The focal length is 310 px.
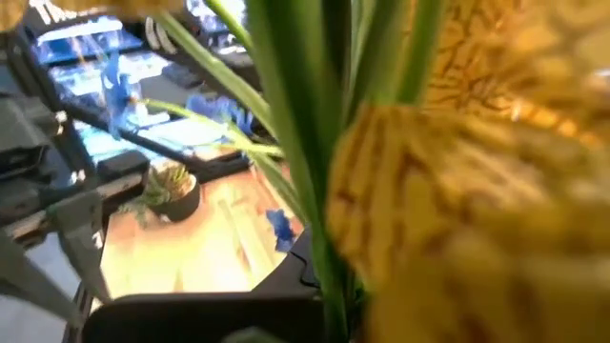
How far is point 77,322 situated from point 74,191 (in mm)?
94

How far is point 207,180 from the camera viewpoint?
718 mm

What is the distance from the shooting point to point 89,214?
0.752ft

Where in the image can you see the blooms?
[448, 191]

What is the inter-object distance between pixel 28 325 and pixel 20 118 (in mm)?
406

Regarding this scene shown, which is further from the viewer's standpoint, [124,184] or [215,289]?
[215,289]

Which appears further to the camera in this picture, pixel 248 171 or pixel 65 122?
pixel 248 171

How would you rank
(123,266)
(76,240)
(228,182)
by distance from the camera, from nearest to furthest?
(76,240)
(123,266)
(228,182)

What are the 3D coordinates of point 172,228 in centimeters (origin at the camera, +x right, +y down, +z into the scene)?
(-26.0, 10.7, 58.3)

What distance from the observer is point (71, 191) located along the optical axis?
23.1 centimetres

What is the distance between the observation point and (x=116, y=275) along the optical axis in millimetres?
495

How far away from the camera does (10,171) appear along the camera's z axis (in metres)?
0.205

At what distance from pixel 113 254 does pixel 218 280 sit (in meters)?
0.224

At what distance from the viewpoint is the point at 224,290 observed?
44.2cm

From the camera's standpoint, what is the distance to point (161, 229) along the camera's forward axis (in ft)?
1.918

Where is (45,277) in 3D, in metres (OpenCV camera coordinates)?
(-0.169, 0.068, 0.195)

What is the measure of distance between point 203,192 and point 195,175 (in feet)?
0.173

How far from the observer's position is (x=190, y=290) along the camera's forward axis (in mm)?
450
